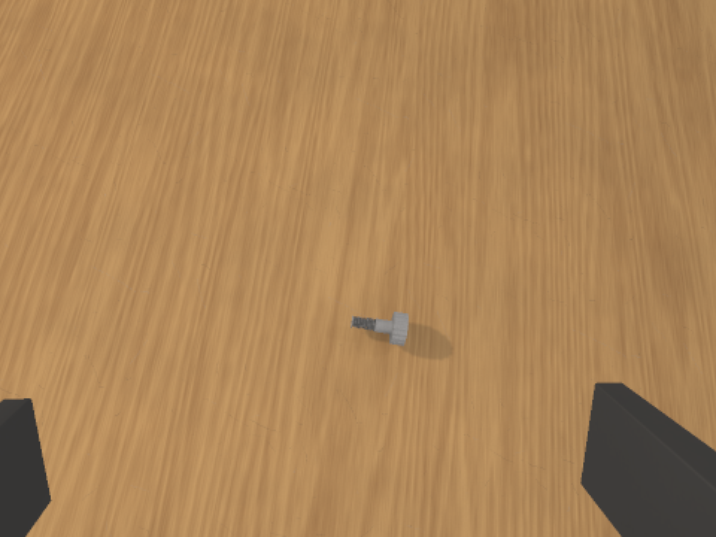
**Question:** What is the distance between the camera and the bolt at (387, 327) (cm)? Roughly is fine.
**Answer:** 29 cm

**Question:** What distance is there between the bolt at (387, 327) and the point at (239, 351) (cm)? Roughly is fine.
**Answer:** 9 cm

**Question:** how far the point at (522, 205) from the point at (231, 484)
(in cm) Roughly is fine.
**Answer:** 25 cm

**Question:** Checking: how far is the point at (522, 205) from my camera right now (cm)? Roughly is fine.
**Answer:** 34 cm

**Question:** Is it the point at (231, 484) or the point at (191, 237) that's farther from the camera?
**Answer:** the point at (191, 237)

